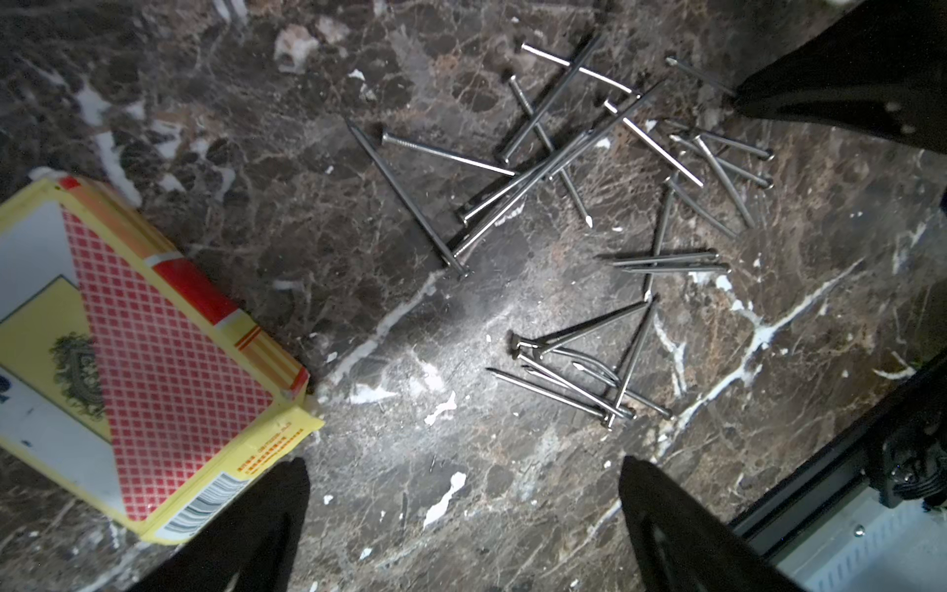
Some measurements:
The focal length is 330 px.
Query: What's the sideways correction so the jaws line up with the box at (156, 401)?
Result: left by 10.2 cm
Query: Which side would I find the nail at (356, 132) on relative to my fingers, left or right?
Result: left
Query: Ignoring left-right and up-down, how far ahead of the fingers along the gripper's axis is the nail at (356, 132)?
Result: approx. 7.8 cm
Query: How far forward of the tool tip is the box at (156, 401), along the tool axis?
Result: approx. 1.9 cm
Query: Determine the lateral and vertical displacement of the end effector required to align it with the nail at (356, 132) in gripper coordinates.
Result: left by 4.2 cm, up by 8.0 cm
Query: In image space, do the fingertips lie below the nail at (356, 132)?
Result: yes
